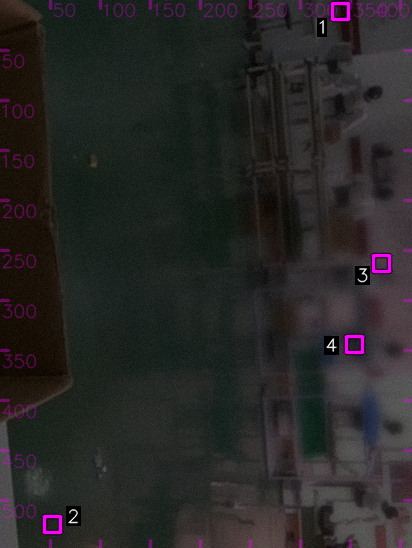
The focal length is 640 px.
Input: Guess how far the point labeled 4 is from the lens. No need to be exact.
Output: The depth of the point labeled 4 is 6.4 m.
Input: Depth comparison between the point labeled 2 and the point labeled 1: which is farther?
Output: Given the point labeled 2 and the point labeled 1, the farther one from the lens is the point labeled 1.
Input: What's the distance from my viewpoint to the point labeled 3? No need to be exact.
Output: The camera sees the point labeled 3 at a depth of 7.2 m.
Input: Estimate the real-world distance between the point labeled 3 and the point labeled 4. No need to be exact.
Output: Between the point labeled 3 and the point labeled 4, the distance is 1.2 m.
